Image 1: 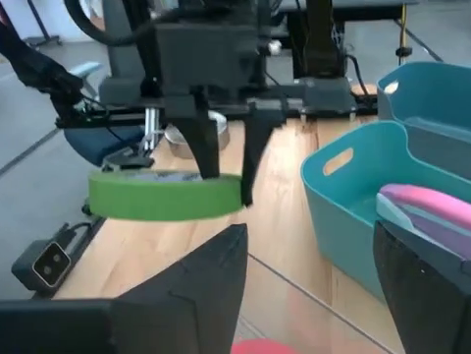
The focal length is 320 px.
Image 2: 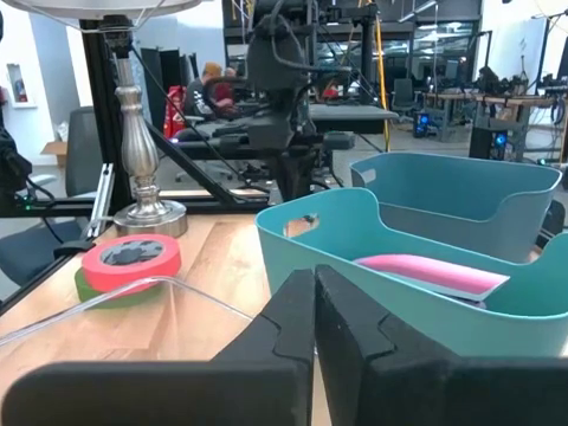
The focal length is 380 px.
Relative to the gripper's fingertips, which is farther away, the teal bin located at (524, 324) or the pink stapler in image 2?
the pink stapler
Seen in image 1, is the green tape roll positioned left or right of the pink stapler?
left
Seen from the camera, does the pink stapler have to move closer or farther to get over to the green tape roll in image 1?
closer
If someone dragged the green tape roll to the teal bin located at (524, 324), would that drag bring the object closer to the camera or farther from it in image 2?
closer
